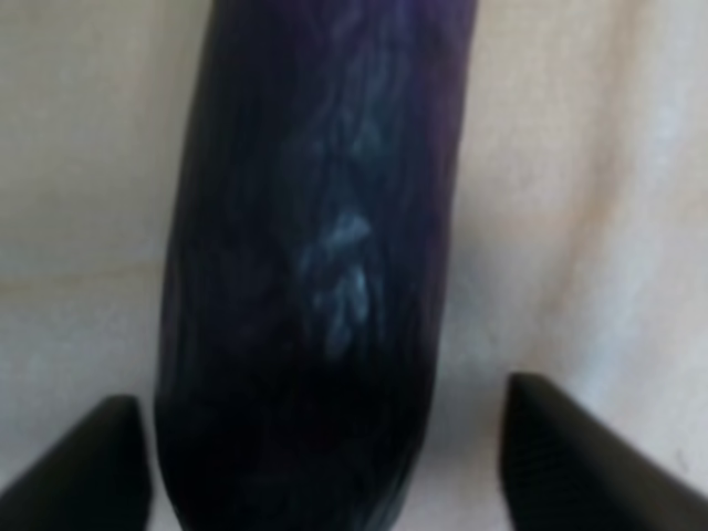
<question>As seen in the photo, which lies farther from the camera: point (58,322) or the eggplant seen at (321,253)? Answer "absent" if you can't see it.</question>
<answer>point (58,322)</answer>
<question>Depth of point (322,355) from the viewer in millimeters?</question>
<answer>92 mm</answer>
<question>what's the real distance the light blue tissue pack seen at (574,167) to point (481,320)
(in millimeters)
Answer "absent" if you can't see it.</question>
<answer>absent</answer>
